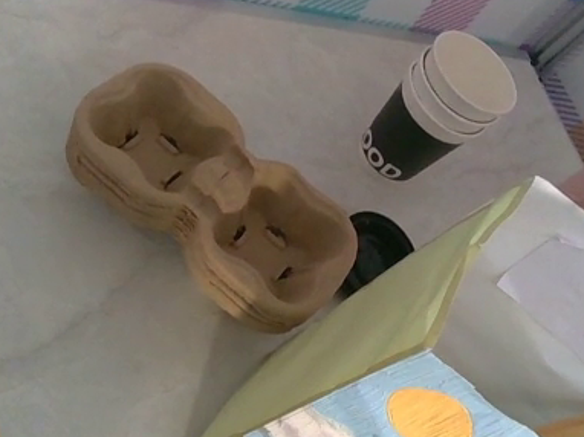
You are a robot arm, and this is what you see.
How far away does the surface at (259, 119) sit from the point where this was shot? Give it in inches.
That's 22.3 in.

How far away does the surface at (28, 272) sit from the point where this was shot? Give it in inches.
That's 16.0 in.

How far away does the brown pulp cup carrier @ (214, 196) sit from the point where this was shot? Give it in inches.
That's 16.0 in.

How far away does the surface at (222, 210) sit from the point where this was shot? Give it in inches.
That's 16.0 in.

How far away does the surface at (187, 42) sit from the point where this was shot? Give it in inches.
That's 22.6 in.

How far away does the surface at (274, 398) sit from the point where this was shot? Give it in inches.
That's 12.0 in.

